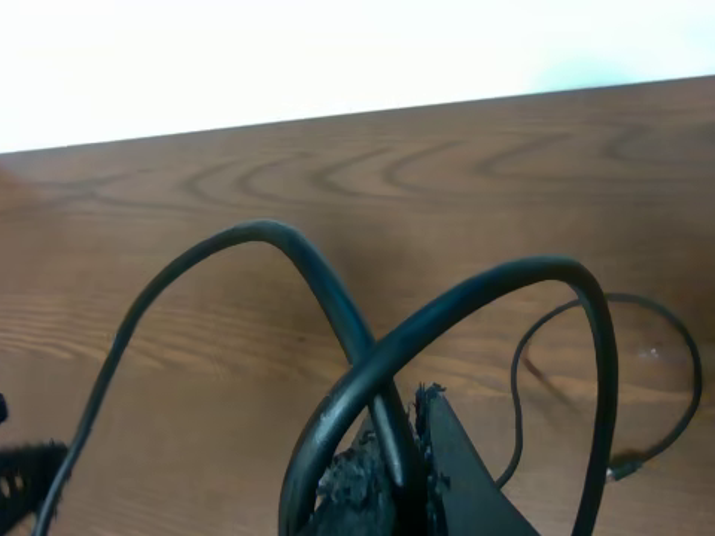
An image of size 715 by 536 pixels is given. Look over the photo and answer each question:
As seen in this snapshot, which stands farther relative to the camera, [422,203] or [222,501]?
[422,203]

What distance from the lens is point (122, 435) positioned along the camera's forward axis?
52.0cm

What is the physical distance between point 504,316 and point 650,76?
31.4cm

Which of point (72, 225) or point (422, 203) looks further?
point (72, 225)

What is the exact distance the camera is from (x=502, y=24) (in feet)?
1.587

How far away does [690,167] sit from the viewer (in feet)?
1.419

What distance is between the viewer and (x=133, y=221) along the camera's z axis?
68.1 centimetres

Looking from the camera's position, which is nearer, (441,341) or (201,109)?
(441,341)

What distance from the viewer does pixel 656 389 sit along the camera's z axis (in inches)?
14.13

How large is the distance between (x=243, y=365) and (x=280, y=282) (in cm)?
9.7

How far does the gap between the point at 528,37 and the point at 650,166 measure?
0.598 feet

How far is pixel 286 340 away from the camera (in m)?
0.503

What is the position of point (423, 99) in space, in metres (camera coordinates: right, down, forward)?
(0.083, -0.209, 0.590)

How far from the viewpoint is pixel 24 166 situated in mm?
856

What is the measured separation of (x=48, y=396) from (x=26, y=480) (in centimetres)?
46.3

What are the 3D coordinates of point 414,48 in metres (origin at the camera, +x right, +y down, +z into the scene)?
(0.065, -0.245, 0.532)

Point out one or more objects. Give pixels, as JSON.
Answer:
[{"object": "cables", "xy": [270, 230]}]

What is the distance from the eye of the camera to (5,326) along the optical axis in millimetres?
670
